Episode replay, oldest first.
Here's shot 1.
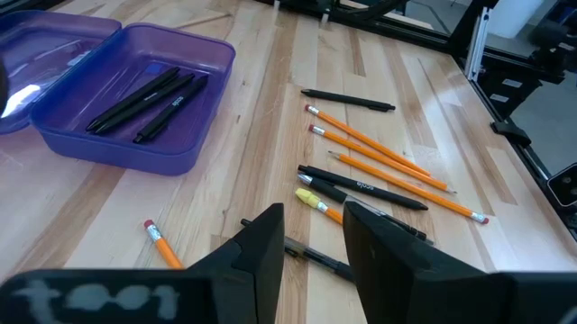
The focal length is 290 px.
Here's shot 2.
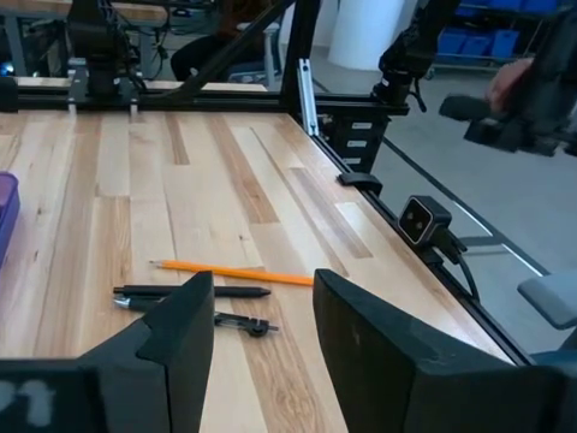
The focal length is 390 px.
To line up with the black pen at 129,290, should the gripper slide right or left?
Left.
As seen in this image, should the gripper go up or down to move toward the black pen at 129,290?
Down.
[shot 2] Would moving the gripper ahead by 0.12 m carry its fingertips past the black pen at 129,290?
No.
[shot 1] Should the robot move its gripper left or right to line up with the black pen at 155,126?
Left.
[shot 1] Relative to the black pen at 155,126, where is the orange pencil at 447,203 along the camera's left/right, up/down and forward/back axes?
Right by 0.309 m, down by 0.082 m, forward by 0.032 m.
